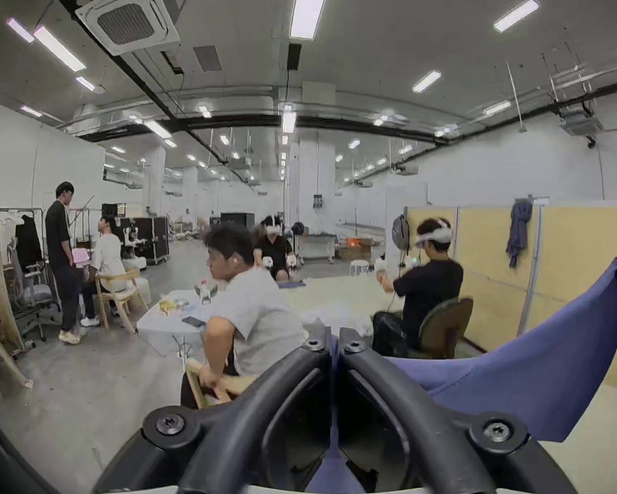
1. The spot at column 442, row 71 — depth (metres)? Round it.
4.3 m
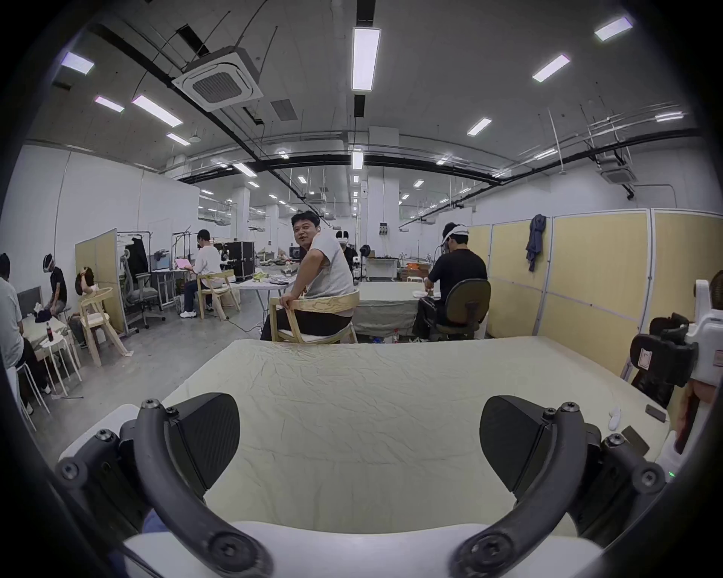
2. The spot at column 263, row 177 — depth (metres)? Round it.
6.7 m
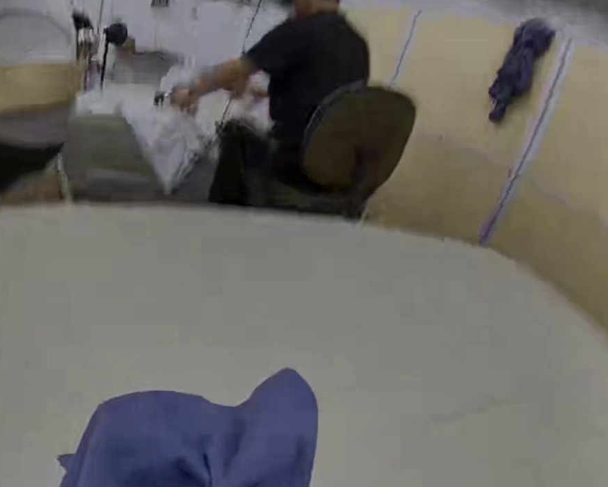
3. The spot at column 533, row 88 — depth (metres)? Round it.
1.5 m
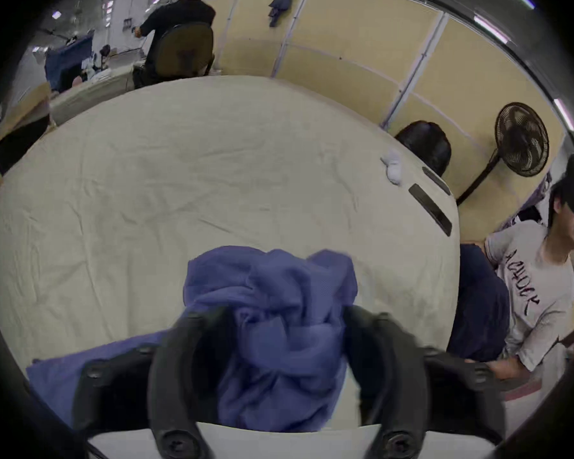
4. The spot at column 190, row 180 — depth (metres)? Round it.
0.2 m
